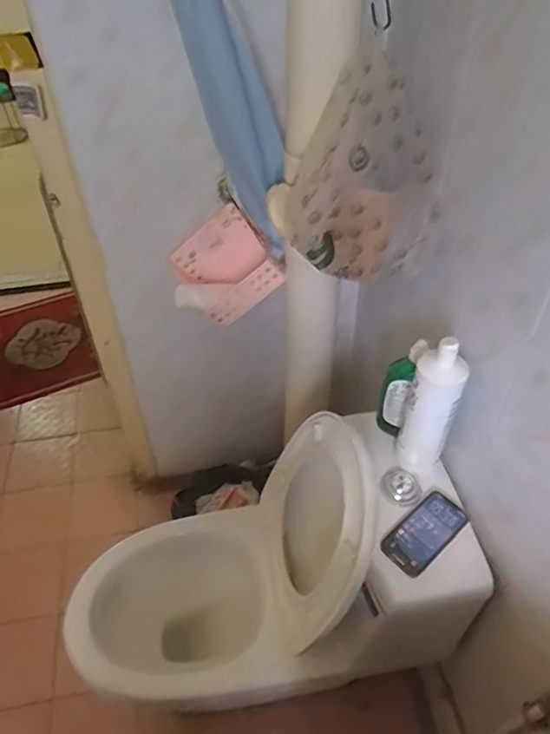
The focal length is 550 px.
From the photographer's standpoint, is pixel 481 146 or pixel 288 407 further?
pixel 288 407

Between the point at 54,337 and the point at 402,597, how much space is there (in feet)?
5.330

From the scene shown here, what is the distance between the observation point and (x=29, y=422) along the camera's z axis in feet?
5.852

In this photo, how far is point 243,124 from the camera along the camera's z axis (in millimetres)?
1091

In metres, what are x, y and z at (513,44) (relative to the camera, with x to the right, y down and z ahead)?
(0.287, -0.387, 0.658)

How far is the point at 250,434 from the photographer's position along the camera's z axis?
1.508 metres

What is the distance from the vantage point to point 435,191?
818 millimetres

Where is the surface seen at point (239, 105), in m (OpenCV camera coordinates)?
(-0.068, -0.505, 1.059)

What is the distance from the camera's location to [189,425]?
148.8 cm

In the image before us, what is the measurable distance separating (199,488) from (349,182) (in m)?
0.887

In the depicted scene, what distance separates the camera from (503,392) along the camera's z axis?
767 millimetres

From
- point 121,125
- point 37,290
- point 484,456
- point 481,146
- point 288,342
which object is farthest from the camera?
point 37,290

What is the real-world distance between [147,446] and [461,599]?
0.981m

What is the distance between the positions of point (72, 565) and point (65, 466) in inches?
13.24

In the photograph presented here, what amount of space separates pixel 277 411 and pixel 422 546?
2.245 feet

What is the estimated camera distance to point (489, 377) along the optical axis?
790 mm

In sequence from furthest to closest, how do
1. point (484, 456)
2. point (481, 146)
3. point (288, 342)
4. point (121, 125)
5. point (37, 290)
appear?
point (37, 290) → point (288, 342) → point (121, 125) → point (484, 456) → point (481, 146)

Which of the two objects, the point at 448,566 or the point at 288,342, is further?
the point at 288,342

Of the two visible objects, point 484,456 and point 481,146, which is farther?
point 484,456

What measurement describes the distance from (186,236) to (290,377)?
0.465m

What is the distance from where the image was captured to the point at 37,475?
1.662 m

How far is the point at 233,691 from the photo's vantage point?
37.20 inches

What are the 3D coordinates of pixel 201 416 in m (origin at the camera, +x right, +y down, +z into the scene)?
(-0.196, 0.134, 1.470)
